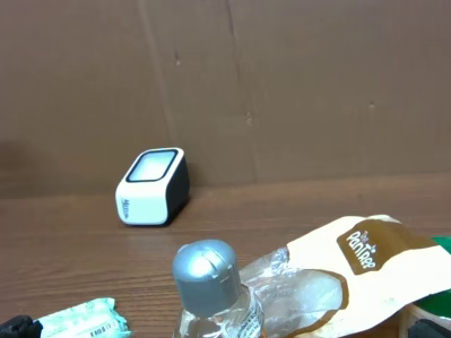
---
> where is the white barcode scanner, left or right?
left
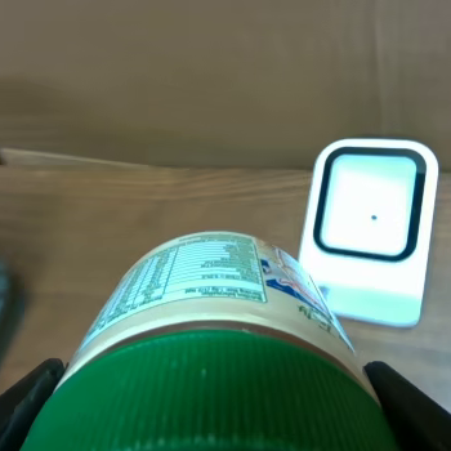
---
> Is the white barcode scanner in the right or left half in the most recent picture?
right
